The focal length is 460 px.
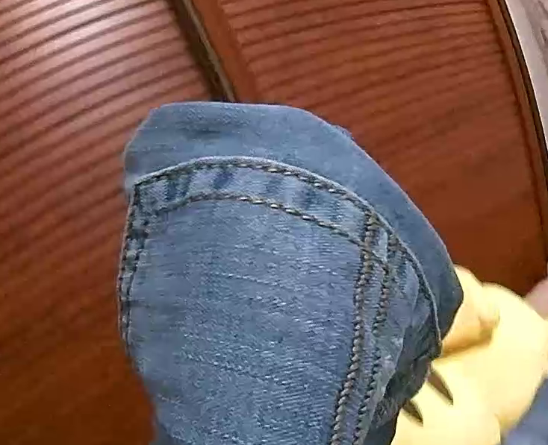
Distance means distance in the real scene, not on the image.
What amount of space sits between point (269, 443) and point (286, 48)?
79.1cm

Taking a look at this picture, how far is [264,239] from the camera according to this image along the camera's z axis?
88mm

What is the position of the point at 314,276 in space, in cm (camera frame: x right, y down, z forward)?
(0.7, 1.0, 8.6)

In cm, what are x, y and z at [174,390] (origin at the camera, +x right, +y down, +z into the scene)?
(-1.9, 3.1, 8.2)

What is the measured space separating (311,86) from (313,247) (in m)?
0.771

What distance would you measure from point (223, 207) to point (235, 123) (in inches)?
0.90

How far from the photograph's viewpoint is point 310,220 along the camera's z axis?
0.297ft

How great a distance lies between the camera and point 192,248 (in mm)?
91

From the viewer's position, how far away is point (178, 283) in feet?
0.293

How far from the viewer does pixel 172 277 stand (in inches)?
3.56

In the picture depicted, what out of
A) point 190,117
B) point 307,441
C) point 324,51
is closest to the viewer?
point 307,441

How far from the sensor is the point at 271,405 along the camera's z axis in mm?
77

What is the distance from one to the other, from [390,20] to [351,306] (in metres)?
0.990

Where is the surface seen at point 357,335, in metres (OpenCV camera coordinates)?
(0.016, 0.020, 0.084)

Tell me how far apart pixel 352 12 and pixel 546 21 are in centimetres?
105.5

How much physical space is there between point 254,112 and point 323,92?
75.9 cm

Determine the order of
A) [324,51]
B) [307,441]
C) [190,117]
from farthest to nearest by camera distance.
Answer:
[324,51]
[190,117]
[307,441]

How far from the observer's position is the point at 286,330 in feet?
0.267

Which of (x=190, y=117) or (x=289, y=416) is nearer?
(x=289, y=416)

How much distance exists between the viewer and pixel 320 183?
94 mm

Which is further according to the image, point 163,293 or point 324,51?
point 324,51

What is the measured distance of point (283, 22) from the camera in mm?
784
